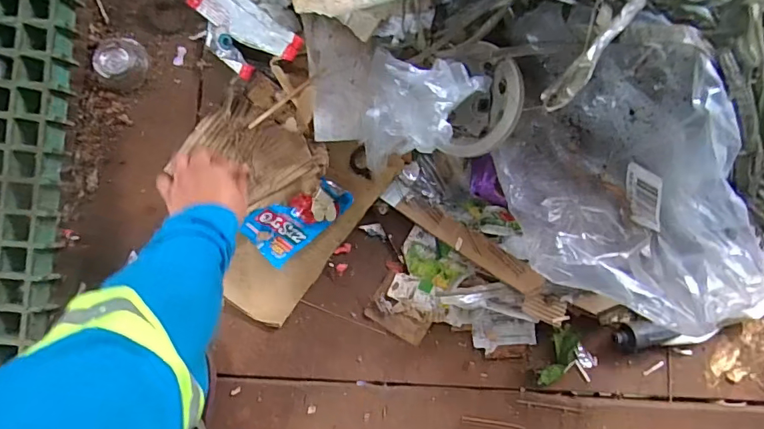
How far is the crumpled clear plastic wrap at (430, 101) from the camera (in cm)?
56.6
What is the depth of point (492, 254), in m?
0.617
